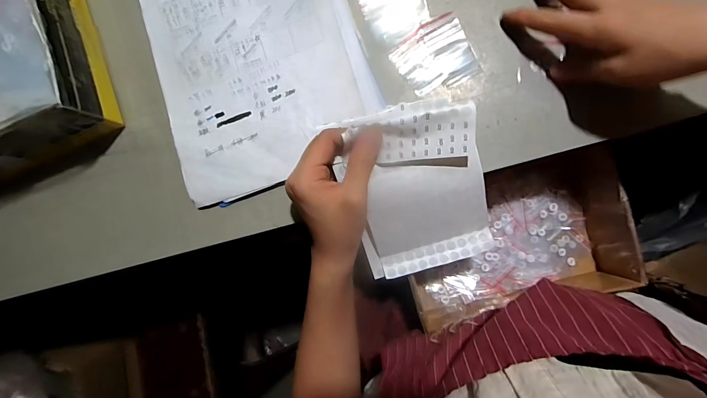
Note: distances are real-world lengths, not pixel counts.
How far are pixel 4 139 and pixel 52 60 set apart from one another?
9.8cm

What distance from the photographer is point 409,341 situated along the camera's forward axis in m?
0.370

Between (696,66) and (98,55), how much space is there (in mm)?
559

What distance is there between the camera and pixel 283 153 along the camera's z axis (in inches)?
14.18

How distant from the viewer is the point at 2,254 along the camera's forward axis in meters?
0.465

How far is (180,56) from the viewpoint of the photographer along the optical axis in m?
0.377

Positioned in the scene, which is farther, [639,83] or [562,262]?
[562,262]

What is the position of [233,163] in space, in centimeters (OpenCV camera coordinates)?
(-13.0, -3.8, 36.6)

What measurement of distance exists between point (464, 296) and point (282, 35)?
1.260ft

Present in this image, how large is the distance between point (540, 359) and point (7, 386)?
92.4 centimetres

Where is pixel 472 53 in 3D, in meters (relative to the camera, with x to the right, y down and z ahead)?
(0.123, -0.151, 0.349)

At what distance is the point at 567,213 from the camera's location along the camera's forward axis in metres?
0.438

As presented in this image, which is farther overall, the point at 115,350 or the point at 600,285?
the point at 115,350

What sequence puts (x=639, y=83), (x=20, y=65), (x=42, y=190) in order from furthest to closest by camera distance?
1. (x=42, y=190)
2. (x=20, y=65)
3. (x=639, y=83)

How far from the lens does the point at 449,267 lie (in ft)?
1.473

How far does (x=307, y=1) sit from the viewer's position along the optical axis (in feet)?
1.200

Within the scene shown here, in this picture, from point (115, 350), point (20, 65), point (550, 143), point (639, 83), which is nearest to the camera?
point (639, 83)

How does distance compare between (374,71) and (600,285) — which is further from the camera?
(600,285)

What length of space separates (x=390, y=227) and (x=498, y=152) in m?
0.133

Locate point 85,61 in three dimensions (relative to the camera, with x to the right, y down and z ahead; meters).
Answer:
(-0.289, -0.149, 0.365)

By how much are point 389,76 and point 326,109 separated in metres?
0.075

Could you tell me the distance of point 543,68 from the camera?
33.5 centimetres

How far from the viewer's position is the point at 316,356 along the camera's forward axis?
0.357 meters
